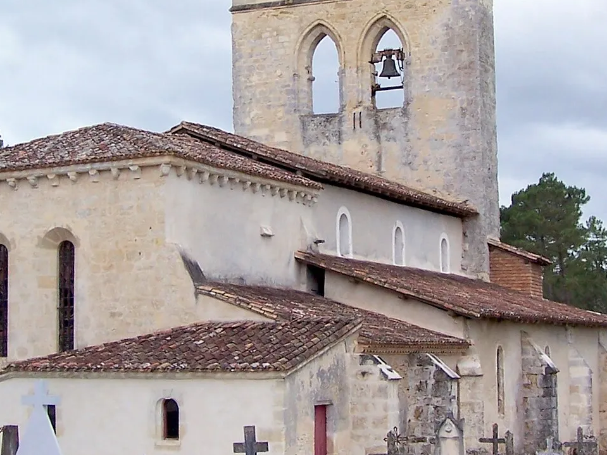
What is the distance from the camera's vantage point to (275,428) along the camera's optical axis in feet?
70.7

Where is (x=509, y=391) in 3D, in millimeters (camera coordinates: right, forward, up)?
(4931, 31534, -3913)

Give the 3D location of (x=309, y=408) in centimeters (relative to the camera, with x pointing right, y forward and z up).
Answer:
(10, 2236, -304)

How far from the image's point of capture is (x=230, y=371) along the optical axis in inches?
853

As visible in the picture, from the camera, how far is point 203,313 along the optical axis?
25.1 m

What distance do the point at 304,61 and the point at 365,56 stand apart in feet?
6.49

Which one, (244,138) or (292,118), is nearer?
(244,138)

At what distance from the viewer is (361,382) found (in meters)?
23.7

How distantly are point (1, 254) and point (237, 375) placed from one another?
7.96 metres

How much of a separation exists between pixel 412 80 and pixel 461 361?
43.9 feet

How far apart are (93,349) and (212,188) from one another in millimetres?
4355

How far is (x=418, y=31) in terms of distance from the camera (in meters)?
39.4

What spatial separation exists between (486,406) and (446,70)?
1277 cm

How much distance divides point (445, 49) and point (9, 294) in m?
17.1

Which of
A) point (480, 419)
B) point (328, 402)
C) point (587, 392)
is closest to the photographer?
point (328, 402)

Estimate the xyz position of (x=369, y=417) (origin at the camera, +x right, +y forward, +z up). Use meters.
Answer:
(1.19, 23.62, -3.39)

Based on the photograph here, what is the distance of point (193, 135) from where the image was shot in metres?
31.8

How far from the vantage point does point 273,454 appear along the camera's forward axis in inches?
853

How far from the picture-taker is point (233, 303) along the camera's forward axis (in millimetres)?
24595

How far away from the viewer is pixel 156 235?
25.4 metres

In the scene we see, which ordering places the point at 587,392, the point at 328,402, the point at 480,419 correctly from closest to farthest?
the point at 328,402 < the point at 480,419 < the point at 587,392

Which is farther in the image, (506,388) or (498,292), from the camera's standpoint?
(498,292)

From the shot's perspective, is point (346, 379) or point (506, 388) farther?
point (506, 388)
